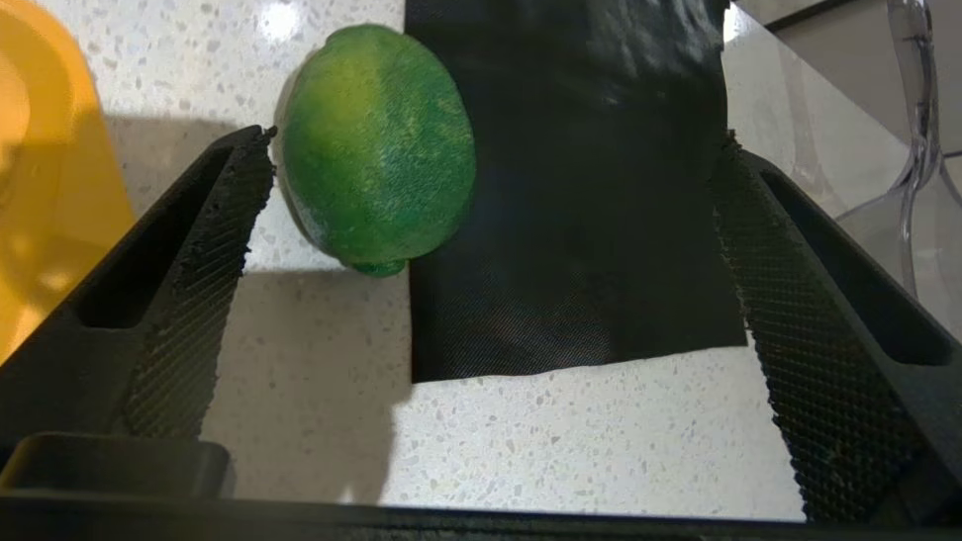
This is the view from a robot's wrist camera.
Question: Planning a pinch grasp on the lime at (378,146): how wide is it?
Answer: 3.1 in.

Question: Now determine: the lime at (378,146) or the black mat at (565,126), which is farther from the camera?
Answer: The black mat.

